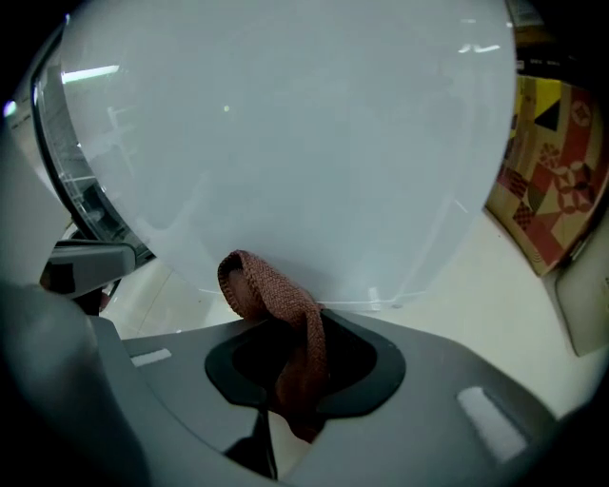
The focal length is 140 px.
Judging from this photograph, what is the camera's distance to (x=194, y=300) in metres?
0.215

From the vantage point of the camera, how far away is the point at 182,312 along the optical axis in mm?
199

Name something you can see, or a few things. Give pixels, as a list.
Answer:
- reddish-brown cloth (276,294)

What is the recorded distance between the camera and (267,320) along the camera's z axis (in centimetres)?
8.3
